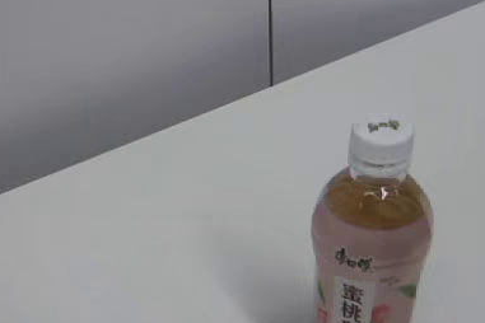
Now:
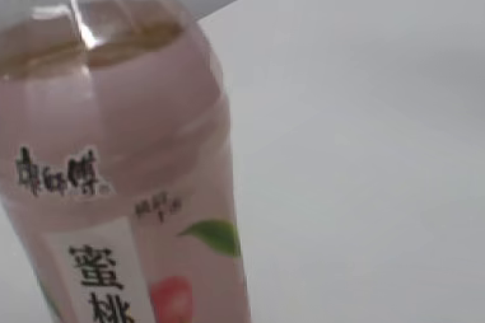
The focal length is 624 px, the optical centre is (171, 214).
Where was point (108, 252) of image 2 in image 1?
[361, 290]
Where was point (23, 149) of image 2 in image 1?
[342, 248]
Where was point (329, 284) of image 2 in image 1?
[455, 298]
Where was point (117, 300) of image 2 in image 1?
[356, 307]
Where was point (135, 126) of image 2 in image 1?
[391, 252]
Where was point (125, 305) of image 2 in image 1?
[359, 310]
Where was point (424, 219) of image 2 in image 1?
out of view
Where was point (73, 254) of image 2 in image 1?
[344, 286]
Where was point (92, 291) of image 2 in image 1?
[345, 300]
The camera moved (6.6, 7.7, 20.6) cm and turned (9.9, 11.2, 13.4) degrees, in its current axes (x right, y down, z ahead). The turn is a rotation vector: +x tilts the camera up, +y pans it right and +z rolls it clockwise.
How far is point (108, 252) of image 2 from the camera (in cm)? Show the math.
Match in image 1: (361, 290)
Lens distortion: small
With the camera's turn undone = (361, 290) rotated by (-9.9, -11.2, -13.4) degrees = (263, 364)
Shift in x = 263 - 108 = 155 px
Pixels from centre = 263 - 171 = 92 px
Depth = (focal length × move right - pixels from centre × move ahead) / shift = (624 × 6.6 - 92 × 20.6) / 155 = (4118.4 - 1895.2) / 155 = 2223.2 / 155 = 14.3 cm
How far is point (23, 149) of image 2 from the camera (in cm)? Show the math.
Match in image 1: (342, 248)
Lens distortion: small
With the camera's turn undone = (342, 248) rotated by (-9.9, -11.2, -13.4) degrees = (234, 328)
Shift in x = 234 - 23 = 211 px
Pixels from centre = 234 - 171 = 63 px
Depth = (focal length × move right - pixels from centre × move ahead) / shift = (624 × 6.6 - 63 × 20.6) / 211 = (4118.4 - 1297.8) / 211 = 2820.6 / 211 = 13.4 cm
